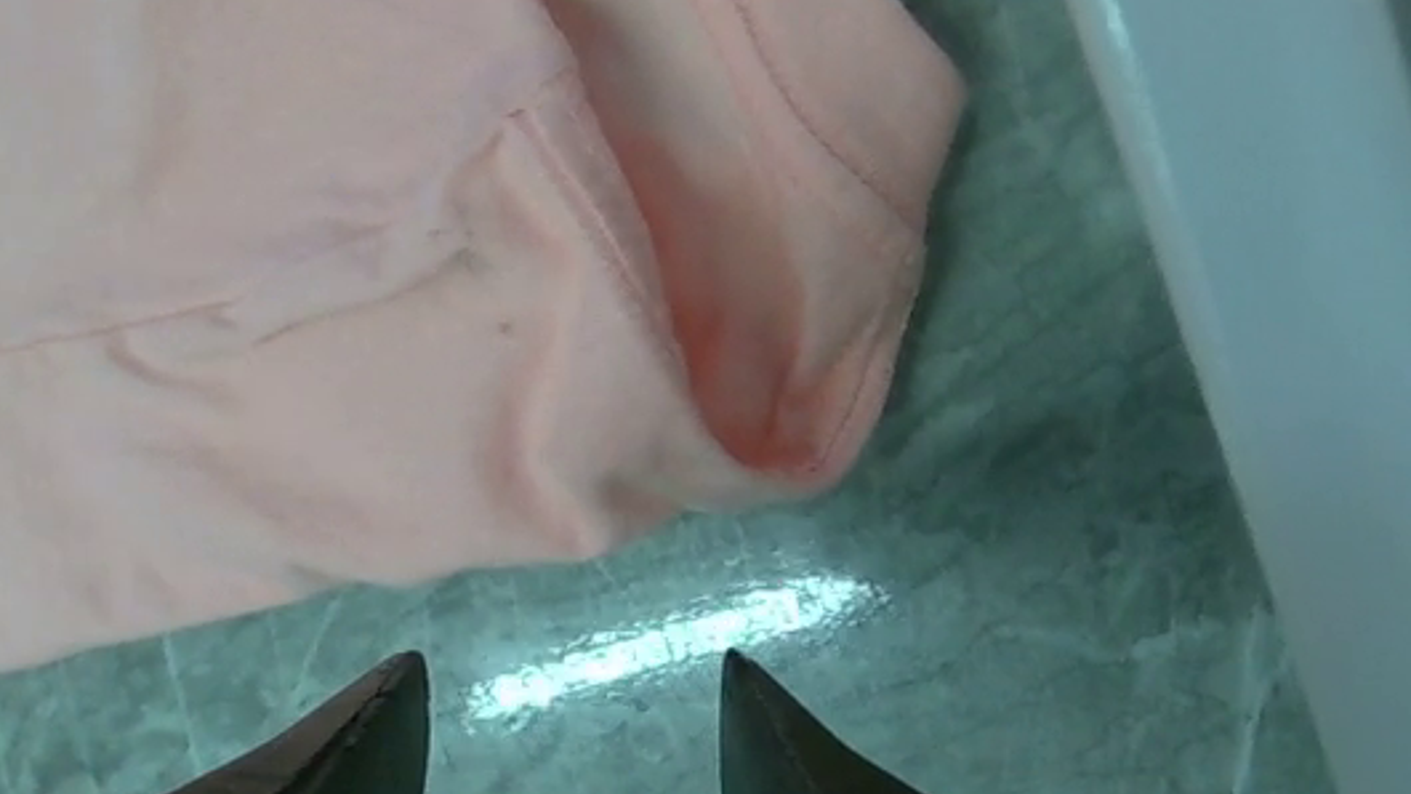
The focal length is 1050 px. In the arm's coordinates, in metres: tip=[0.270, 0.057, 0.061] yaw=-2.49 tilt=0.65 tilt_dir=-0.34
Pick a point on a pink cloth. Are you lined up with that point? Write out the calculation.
Pink cloth: pixel (203, 270)
Going straight down, the gripper lands at: (692, 559)
Error right in the image ≈ -0.107 m
Error up in the image ≈ 0.050 m
Image right, in the arm's axes = (cos(yaw), sin(yaw)) = (cos(-2.49), sin(-2.49)) = (-0.795, -0.606)
Image up, in the arm's axes = (-sin(yaw), cos(yaw)) = (0.606, -0.795)
Move = error right × image right + error up × image up = -0.107 × (-0.795, -0.606) + 0.050 × (0.606, -0.795) = (0.115, 0.025) m
Target = tip + move = (0.270, 0.057) + (0.115, 0.025) = (0.385, 0.082) m
Length of the move = √(0.115² + 0.025²) = 0.118 m
Lined up (within 0.02 m)? 0.118 ≥ 0.02, so no
